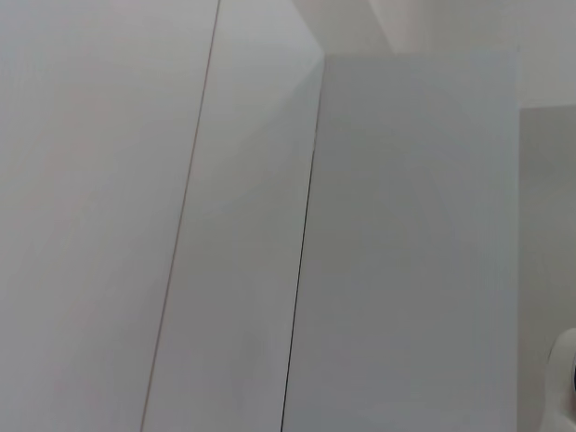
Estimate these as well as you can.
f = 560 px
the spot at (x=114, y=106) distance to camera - 0.628 metres
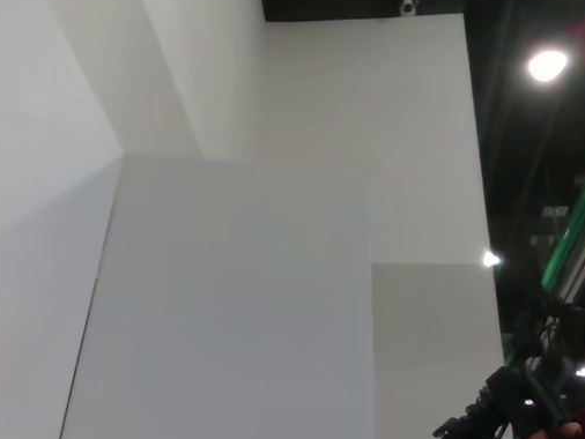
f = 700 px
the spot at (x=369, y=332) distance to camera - 0.930 metres
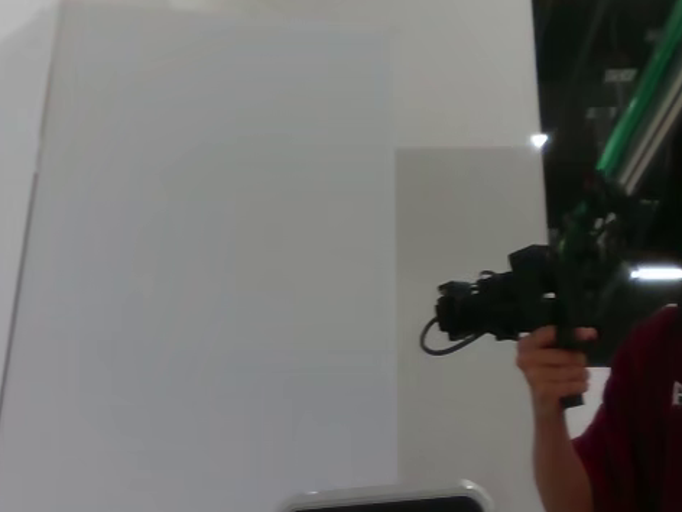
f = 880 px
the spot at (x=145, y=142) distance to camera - 0.957 metres
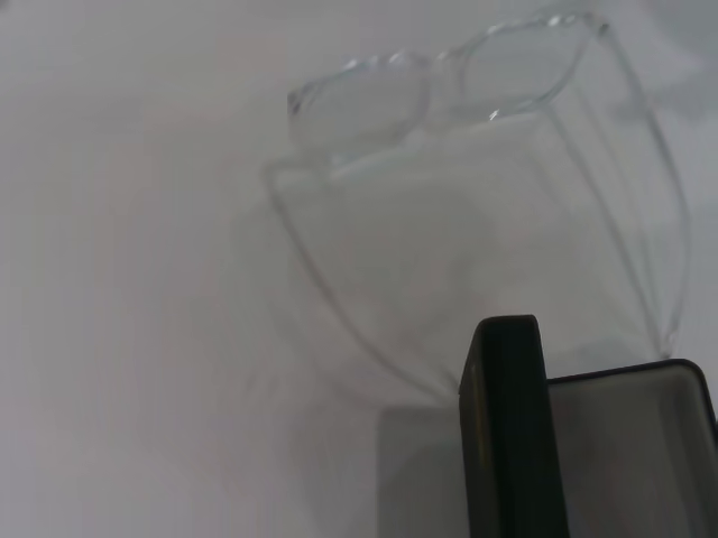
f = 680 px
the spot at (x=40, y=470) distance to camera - 0.264 metres
